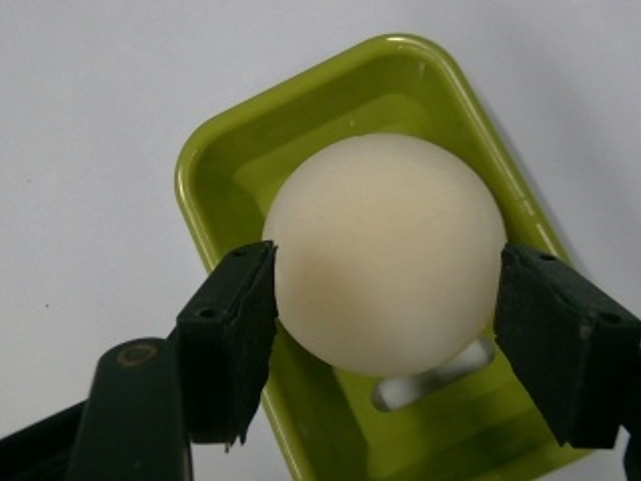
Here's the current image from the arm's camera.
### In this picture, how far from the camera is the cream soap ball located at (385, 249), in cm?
Looks like 10.8 centimetres.

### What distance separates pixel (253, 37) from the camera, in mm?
175 millimetres or so.

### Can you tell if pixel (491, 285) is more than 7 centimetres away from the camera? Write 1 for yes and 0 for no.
1

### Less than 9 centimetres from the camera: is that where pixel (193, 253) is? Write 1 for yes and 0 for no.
0

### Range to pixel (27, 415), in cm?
About 16.7 centimetres from the camera.

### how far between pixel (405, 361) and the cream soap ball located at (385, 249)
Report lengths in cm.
~3.0 centimetres

